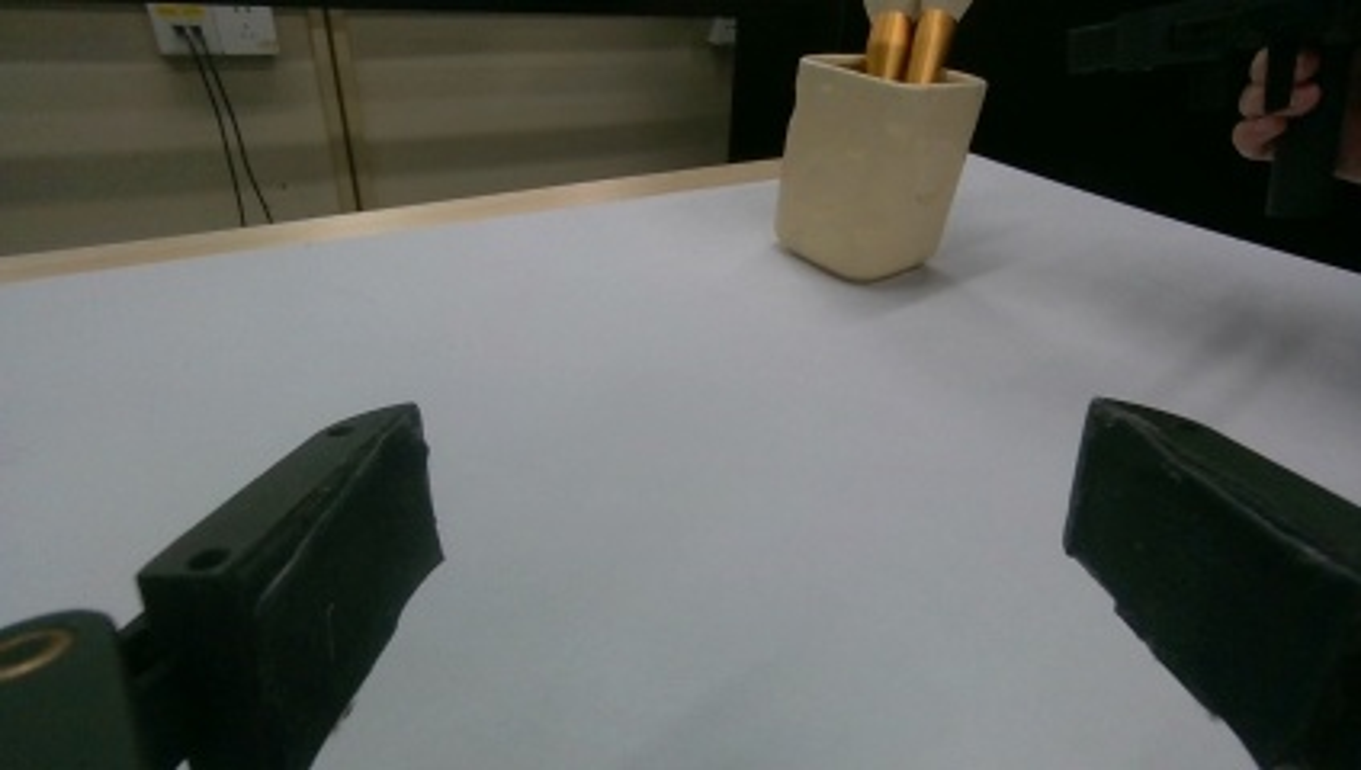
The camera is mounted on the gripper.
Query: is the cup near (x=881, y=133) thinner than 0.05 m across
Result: no
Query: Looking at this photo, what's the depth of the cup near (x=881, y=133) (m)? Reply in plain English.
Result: Roughly 0.346 m.
